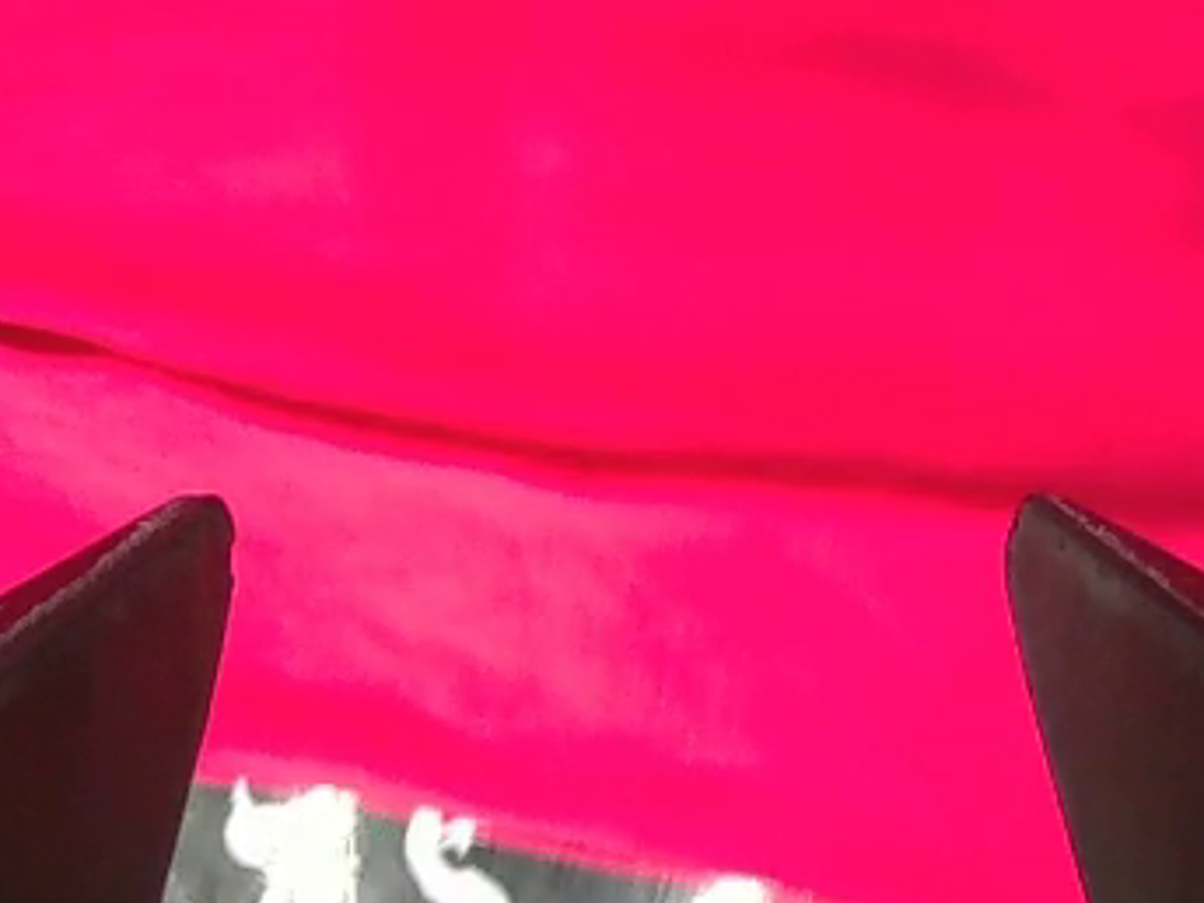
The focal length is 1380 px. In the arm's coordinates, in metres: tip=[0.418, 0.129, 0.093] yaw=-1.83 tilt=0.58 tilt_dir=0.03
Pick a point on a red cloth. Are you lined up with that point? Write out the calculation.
Red cloth: pixel (621, 169)
Where the gripper would land: (707, 327)
Offset right in the picture ~ -0.013 m
Offset up in the picture ~ 0.026 m
Picture right, in the arm's axes = (cos(yaw), sin(yaw)) = (cos(-1.83), sin(-1.83)) = (-0.256, -0.967)
Picture up, in the arm's axes = (-sin(yaw), cos(yaw)) = (0.967, -0.256)
Move = offset right * picture right + offset up * picture up = -0.013 * (-0.256, -0.967) + 0.026 * (0.967, -0.256) = (0.028, 0.006) m
Target = tip + move = (0.418, 0.129) + (0.028, 0.006) = (0.446, 0.135) m
Distance to move = sqrt(0.028**2 + 0.006**2) = 0.029 m
Lined up (within 0.02 m)? 0.029 >= 0.02, so no
